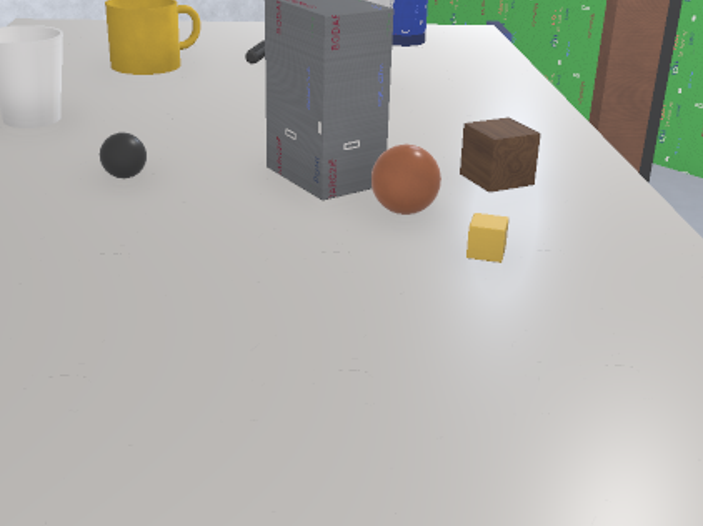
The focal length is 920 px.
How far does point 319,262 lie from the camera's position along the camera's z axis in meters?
0.672

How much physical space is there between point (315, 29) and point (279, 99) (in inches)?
3.57

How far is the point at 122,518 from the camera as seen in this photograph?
0.428 metres

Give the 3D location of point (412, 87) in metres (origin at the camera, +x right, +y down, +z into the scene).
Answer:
(0.072, -0.209, 1.096)

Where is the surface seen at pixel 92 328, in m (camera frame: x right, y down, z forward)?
(-0.162, 0.041, 0.579)

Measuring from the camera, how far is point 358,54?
0.738 metres

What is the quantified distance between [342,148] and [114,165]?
0.642 feet

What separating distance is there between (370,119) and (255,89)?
33.5 cm

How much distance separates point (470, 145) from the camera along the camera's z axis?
0.816m

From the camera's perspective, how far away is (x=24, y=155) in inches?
33.54

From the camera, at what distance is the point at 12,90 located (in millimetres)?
900

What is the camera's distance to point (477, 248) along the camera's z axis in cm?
67.8

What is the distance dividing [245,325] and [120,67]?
0.629 m

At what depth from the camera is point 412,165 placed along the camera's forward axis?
0.720 metres

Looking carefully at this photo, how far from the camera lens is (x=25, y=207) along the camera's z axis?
746 mm

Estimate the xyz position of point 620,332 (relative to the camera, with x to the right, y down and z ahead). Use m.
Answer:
(0.174, 0.045, 0.594)
